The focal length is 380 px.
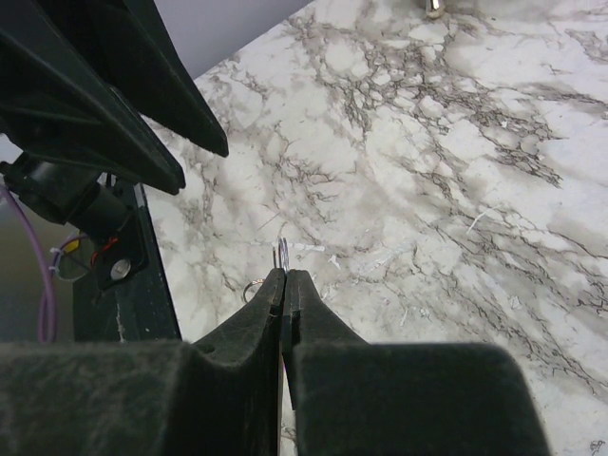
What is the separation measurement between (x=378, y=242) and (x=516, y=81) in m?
0.240

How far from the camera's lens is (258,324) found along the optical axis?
90 millimetres

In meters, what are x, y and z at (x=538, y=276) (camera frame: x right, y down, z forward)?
(0.183, 0.037, 0.292)

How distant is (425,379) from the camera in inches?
1.30

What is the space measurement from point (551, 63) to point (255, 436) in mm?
485

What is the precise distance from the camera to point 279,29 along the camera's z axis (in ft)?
2.146

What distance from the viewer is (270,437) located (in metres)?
0.071

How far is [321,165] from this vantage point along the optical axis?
441 millimetres

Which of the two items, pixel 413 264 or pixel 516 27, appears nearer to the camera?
pixel 413 264

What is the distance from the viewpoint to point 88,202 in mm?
454

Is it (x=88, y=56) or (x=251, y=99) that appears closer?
(x=88, y=56)

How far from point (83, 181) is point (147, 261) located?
118mm

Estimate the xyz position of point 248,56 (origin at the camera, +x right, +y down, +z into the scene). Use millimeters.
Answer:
(-99, -300, 644)

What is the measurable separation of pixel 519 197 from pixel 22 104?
357mm

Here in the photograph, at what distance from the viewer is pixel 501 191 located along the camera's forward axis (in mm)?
341

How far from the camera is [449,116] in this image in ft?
1.348

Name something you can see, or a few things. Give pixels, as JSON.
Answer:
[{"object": "ring", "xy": [282, 254]}]
